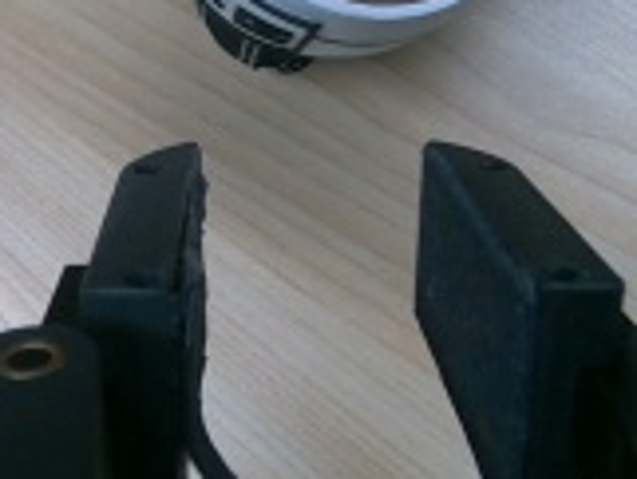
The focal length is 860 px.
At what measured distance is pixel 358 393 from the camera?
0.212m

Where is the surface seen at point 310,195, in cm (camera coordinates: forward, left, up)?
(21.4, 0.2, 1.1)

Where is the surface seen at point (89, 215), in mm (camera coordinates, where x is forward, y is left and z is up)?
(214, 58, 6)

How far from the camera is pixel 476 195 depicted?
91mm

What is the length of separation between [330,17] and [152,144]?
86 millimetres

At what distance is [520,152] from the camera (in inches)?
8.41

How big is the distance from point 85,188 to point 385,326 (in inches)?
3.23

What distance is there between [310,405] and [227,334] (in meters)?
0.026

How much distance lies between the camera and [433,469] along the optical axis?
0.692 ft

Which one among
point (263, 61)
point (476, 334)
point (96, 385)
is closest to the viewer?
point (96, 385)

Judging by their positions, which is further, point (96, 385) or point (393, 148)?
point (393, 148)

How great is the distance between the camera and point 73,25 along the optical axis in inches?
8.50

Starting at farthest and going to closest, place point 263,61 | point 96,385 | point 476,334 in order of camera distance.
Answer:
point 263,61 > point 476,334 > point 96,385

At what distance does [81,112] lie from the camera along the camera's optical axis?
215 millimetres

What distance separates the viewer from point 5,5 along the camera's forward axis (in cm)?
21.6

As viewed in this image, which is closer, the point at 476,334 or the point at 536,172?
the point at 476,334

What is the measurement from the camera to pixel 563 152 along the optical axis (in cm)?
21.4

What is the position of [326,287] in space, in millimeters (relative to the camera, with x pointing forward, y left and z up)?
(213, -1, -11)

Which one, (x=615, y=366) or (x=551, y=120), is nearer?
(x=615, y=366)

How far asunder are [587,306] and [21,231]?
17.0cm

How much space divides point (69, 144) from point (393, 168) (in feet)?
0.270

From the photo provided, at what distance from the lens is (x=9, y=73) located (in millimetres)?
216

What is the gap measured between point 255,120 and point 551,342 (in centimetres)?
14.8
